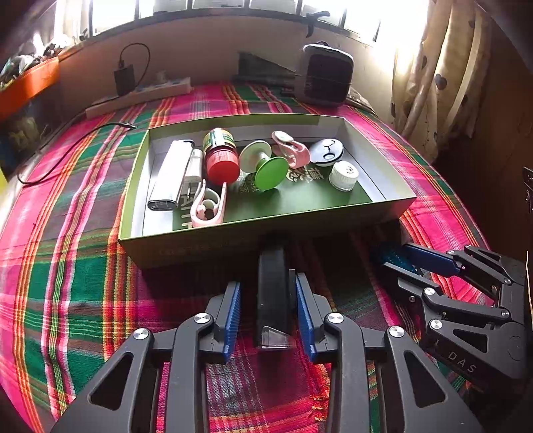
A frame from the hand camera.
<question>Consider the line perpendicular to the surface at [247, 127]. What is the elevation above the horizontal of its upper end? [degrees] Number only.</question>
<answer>11</answer>
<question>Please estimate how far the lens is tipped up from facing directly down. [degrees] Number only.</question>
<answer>40</answer>
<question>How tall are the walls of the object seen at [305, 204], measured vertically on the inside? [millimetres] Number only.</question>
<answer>35</answer>
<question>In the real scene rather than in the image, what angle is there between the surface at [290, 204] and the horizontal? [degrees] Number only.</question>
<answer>1</answer>
